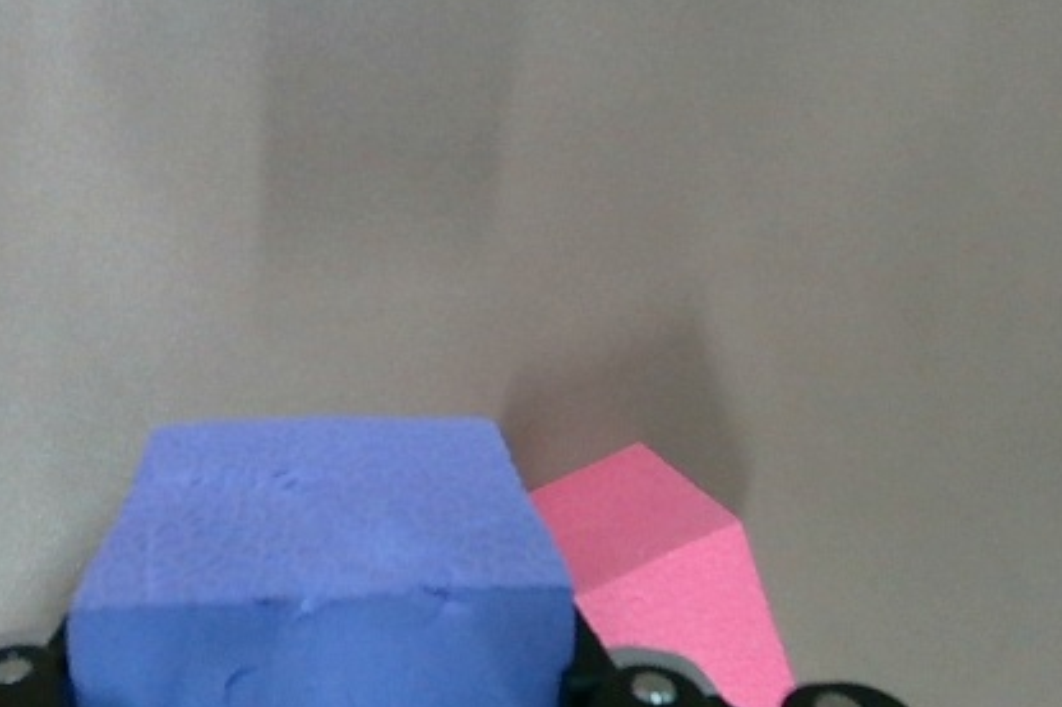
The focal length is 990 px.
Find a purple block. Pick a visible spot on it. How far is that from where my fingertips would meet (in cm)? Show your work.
Where the fingertips would meet: at (333, 617), depth: about 16.4 cm
Purple block: at (322, 613), depth: about 11.0 cm
Forward = object depth - fingertip depth = 11.0 - 16.4 = -5.4 cm
Right of the fingertips: about 0.2 cm
Down from the fingertips: about -2.1 cm
Distance = sqrt(forward^2 + right^2 + down^2) = sqrt((-5.4)^2 + 0.2^2 + (-2.1)^2) = 5.8 cm
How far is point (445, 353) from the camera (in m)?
0.28
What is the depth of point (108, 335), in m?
0.27
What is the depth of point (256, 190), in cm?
26.9
